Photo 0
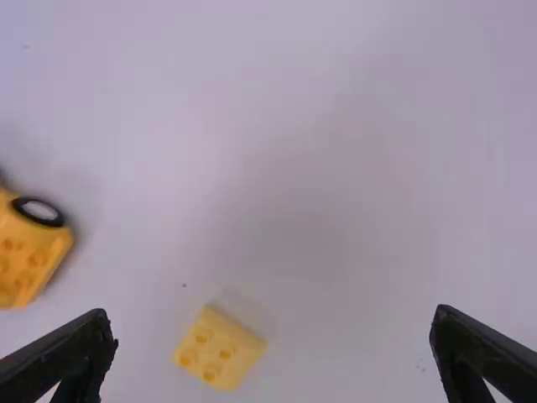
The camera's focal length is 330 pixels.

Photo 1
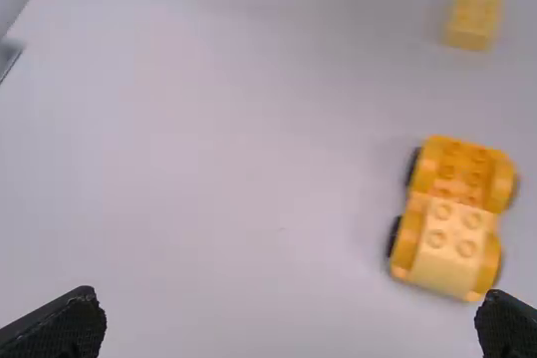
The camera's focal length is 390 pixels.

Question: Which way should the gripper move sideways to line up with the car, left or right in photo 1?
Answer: Right.

